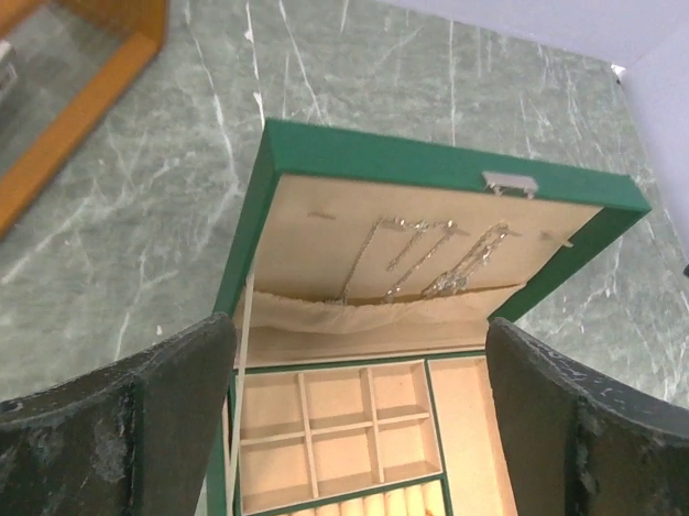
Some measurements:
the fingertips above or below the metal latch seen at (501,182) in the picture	below
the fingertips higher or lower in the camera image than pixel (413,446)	higher
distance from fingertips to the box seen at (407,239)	13.6 cm
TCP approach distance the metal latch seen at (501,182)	9.3 cm
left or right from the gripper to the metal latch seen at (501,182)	right
